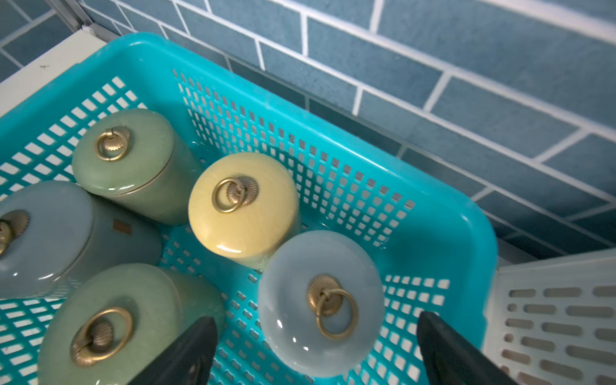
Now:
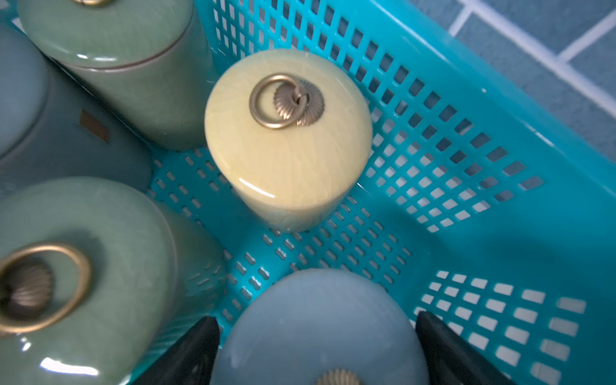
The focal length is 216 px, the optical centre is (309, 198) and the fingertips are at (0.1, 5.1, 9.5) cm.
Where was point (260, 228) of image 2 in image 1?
[246, 271]
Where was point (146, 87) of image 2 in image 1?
[152, 194]
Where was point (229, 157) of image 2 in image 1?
[205, 234]
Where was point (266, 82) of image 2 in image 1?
[220, 185]
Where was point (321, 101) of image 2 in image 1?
[256, 187]
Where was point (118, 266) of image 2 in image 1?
[146, 314]
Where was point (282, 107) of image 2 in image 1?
[232, 197]
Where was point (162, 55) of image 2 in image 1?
[159, 174]
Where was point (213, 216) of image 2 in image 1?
[211, 268]
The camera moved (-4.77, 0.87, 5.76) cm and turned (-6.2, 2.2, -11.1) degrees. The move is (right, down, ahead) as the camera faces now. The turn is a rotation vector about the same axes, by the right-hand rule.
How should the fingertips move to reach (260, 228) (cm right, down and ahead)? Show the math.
In image 1: (246, 271)
Lens distortion: small
Without the rotation = (246, 271) rotated by (6.2, -2.2, 11.1) degrees = (228, 233)
Parallax in x = 228 - 260 = -32 px
Pixels from centre = 228 - 309 = -81 px
Depth = (focal length × move right - pixels from centre × move ahead) / parallax = (216 × (-4.77) - (-81) × 5.76) / (-32) = (-1030.32 - (-466.56)) / (-32) = -563.76 / (-32) = 17.6 cm
Right of the camera = (x - centre x) × depth / focal length = (260 - 309) × 17.6 / 216 = -4.0 cm
Down from the camera = (y - centre y) × depth / focal length = (228 - 198) × 17.6 / 216 = 2.4 cm
Offset = (right, down, depth) - fingertips = (-4.0, 2.4, 17.6) - (0.1, 5.1, 9.5) = (-4.1, -2.7, 8.1) cm
Is that point where the fingertips would close? no
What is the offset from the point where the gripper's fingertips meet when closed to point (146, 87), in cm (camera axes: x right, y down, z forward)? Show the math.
In image 1: (152, 194)
Lens distortion: small, but non-square pixels can throw off triangulation
Estimated depth ≈ 11.9 cm
Right of the camera ≈ -9.0 cm
Down from the camera ≈ -5.7 cm
Offset = (right, down, depth) - fingertips = (-9.0, -5.7, 11.9) - (0.1, 5.1, 9.5) = (-9.1, -10.8, 2.4) cm
Is that point where the fingertips would close? no
